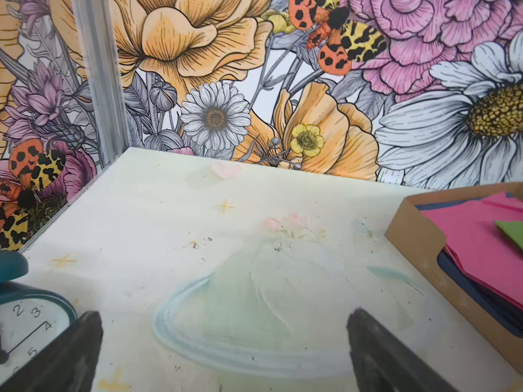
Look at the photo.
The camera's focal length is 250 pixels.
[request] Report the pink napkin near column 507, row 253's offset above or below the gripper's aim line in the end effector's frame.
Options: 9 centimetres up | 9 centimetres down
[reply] 9 centimetres down
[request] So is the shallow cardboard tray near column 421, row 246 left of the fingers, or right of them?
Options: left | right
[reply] right
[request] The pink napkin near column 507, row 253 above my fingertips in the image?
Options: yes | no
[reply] yes
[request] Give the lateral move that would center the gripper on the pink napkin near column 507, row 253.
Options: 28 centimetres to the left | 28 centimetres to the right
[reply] 28 centimetres to the right
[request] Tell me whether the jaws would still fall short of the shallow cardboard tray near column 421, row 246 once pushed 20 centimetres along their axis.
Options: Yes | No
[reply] No
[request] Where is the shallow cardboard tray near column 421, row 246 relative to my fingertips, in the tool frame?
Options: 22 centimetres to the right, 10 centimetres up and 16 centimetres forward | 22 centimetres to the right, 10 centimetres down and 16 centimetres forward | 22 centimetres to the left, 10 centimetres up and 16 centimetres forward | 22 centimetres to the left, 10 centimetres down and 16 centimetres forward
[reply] 22 centimetres to the right, 10 centimetres down and 16 centimetres forward
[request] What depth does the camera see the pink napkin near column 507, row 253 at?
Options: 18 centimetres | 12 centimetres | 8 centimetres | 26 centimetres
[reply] 26 centimetres
